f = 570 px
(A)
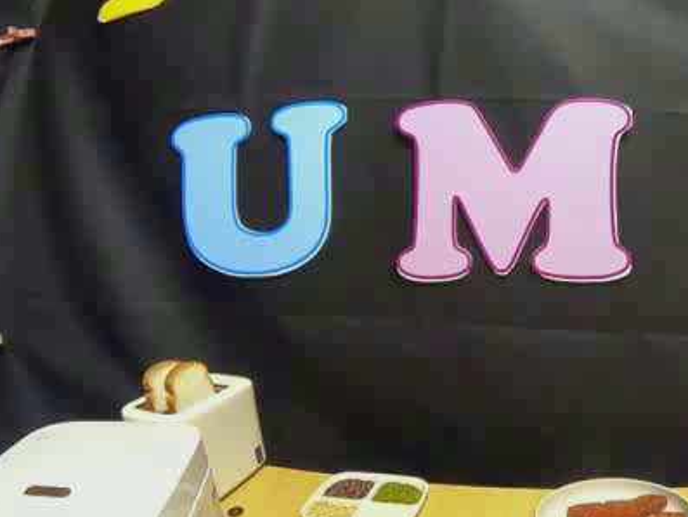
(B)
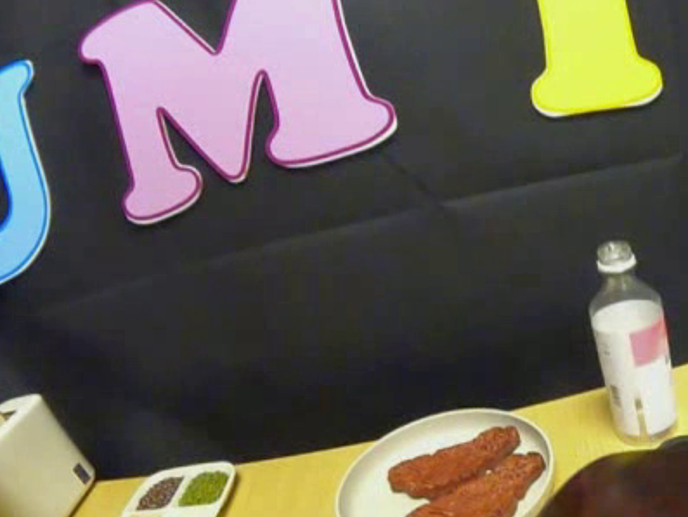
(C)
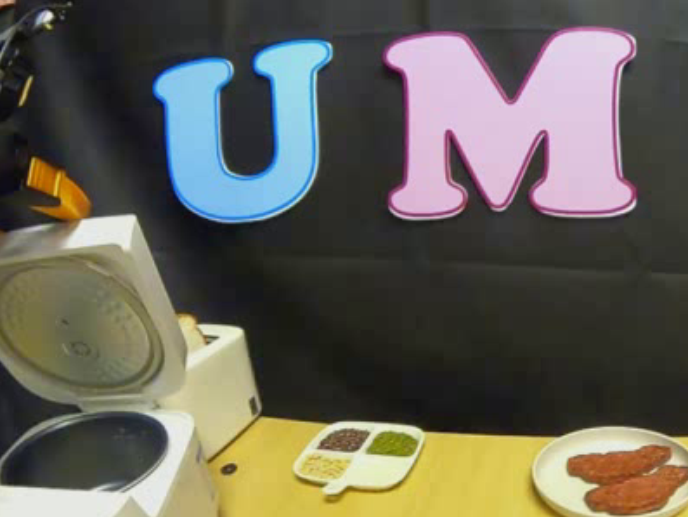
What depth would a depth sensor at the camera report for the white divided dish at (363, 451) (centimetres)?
~71.7 cm
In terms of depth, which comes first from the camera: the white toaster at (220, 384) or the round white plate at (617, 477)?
the round white plate
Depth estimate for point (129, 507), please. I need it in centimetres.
~36.1 cm
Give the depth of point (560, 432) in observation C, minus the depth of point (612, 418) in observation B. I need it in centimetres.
35.3 cm
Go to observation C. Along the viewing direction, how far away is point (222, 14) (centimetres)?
~81.5 cm
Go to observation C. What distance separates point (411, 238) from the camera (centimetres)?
~83.4 cm
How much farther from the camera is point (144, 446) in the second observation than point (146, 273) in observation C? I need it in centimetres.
26.8 cm
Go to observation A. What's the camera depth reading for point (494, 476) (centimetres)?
~83.6 cm
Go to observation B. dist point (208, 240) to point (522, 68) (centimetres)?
~43.9 cm
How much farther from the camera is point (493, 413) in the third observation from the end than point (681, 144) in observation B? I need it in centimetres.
25.7 cm
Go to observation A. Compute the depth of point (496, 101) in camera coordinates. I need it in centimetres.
~80.9 cm
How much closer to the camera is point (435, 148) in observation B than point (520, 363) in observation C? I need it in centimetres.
19.0 cm
